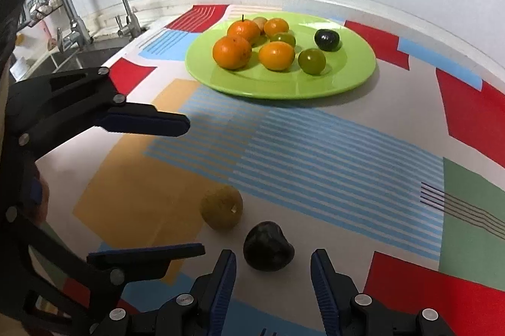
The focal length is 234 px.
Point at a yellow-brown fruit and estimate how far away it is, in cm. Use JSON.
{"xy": [221, 207], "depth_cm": 13.2}
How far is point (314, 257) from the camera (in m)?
0.11
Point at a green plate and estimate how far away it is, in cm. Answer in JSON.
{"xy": [349, 65], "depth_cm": 21.5}
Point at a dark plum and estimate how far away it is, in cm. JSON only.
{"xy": [268, 246], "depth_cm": 12.1}
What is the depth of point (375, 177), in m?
0.17
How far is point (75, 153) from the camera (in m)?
0.18
